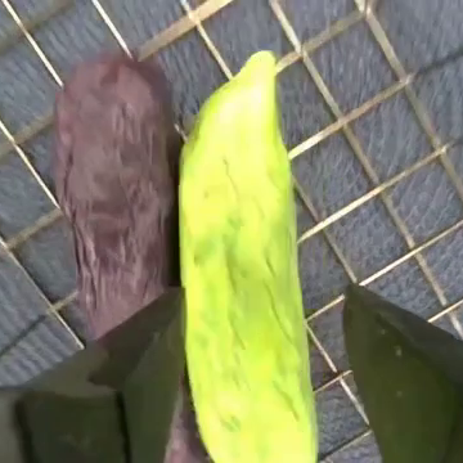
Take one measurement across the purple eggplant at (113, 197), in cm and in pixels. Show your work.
True size ≈ 3.6 cm
Edge pixels: (57, 197), (175, 197)
Apparent size = 175 - 57 = 118 px
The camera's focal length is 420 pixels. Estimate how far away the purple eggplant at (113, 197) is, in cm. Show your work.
Distance from the camera = focal length * true size / apparent size = 420 * 3.6 / 118 = 12.8 cm
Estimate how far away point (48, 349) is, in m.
0.163
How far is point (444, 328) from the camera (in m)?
0.169
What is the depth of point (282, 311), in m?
0.122
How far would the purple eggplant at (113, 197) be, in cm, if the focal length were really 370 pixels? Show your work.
Distance from the camera = focal length * true size / apparent size = 370 * 3.6 / 118 = 11.3 cm
